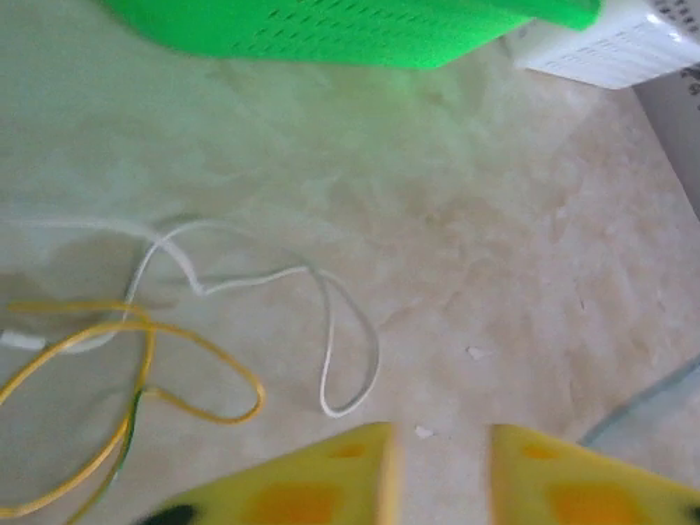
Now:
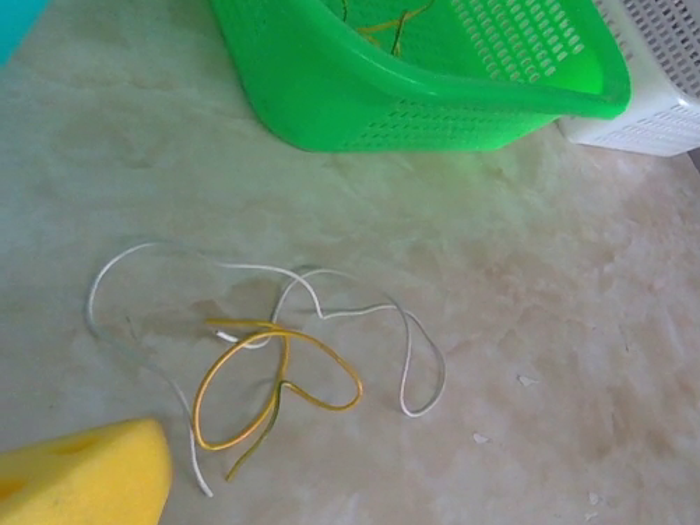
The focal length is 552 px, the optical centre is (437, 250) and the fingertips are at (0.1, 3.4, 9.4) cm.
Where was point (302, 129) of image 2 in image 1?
[170, 18]
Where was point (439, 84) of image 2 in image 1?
out of view
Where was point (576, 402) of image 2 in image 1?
[532, 373]
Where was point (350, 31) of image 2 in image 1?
out of view
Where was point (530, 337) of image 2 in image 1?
[479, 298]
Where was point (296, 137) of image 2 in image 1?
[162, 31]
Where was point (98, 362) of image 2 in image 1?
out of view
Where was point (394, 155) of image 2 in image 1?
[307, 67]
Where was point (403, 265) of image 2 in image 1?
[320, 213]
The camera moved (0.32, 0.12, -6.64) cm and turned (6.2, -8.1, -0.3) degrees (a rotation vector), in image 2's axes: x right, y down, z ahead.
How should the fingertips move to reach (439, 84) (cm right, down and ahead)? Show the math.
In image 1: out of view, so can't triangulate
Estimated depth: about 21.9 cm
Right of the camera = (x - centre x) * depth / focal length = (439 - 437) * 21.9 / 552 = 0.1 cm
Down from the camera = (y - centre y) * depth / focal length = (84 - 250) * 21.9 / 552 = -6.6 cm
Offset = (right, down, depth) - fingertips = (0.1, -6.6, 21.9) - (0.1, 3.4, 9.4) = (0.0, -10.0, 12.5) cm
If I closed now, would that point be between the fingertips? no
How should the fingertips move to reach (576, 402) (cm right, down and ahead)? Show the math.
In image 1: (532, 373)
Lens distortion: small
Corrected for the turn = (532, 373) rotated by (-6.2, 8.1, 0.3) degrees = (619, 444)
Disparity in x = 619 - 576 = 43 px
Pixels from centre = 619 - 437 = 182 px
Depth = (focal length * move right - pixels from centre * move ahead) / disparity = (552 * 0.32 - 182 * (-6.64)) / 43 = (176.64 - (-1208.48)) / 43 = 1385.12 / 43 = 32.2 cm
Right of the camera = (x - centre x) * depth / focal length = (576 - 437) * 32.2 / 552 = 8.1 cm
Down from the camera = (y - centre y) * depth / focal length = (402 - 250) * 32.2 / 552 = 8.9 cm
Offset = (right, down, depth) - fingertips = (8.1, 8.9, 32.2) - (0.1, 3.4, 9.4) = (8.0, 5.5, 22.8) cm
If I closed now, would that point be between the fingertips? no
